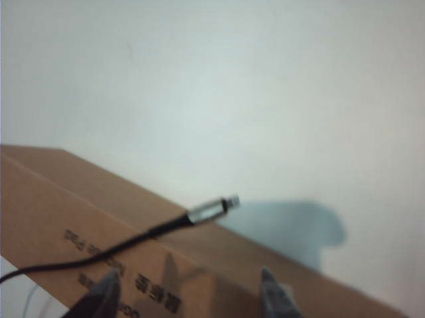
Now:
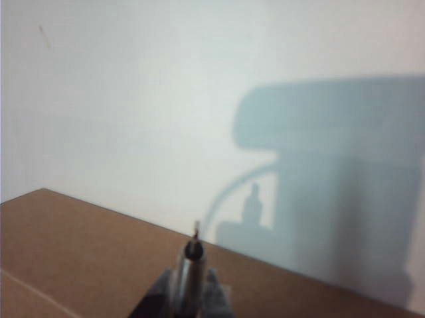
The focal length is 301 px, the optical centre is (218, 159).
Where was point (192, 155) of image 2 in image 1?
[207, 156]
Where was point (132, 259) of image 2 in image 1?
[145, 208]
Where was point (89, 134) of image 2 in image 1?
[131, 121]
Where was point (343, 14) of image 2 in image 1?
[322, 106]
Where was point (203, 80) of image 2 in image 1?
[233, 113]
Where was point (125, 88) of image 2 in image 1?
[176, 100]
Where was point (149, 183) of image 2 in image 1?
[164, 167]
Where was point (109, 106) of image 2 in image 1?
[158, 108]
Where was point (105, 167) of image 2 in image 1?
[133, 148]
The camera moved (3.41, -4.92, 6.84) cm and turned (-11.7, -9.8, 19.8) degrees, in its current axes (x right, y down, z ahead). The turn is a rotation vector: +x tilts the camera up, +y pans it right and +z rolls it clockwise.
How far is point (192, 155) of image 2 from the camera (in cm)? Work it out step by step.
Same point in image 1: (207, 156)
Lens distortion: small
Corrected for the turn = (207, 156) rotated by (11.7, 9.8, -19.8) degrees = (247, 89)
Parallax in y = 89 - 155 = -66 px
Pixels from centre = 89 - 159 = -70 px
Depth = (focal length * move down - pixels from centre * move ahead) / parallax = (301 * (-4.92) - (-70) * 6.84) / (-66) = (-1480.92 - (-478.8)) / (-66) = -1002.12 / (-66) = 15.2 cm
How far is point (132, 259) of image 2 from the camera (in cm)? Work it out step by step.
Same point in image 1: (145, 208)
Lens distortion: small
Corrected for the turn = (145, 208) rotated by (11.7, 9.8, -19.8) degrees = (207, 159)
Parallax in y = 159 - 259 = -100 px
Pixels from centre = 159 - 159 = 0 px
Depth = (focal length * move down - pixels from centre * move ahead) / parallax = (301 * (-4.92) - 0 * 6.84) / (-100) = (-1480.92 - 0) / (-100) = -1480.92 / (-100) = 14.8 cm
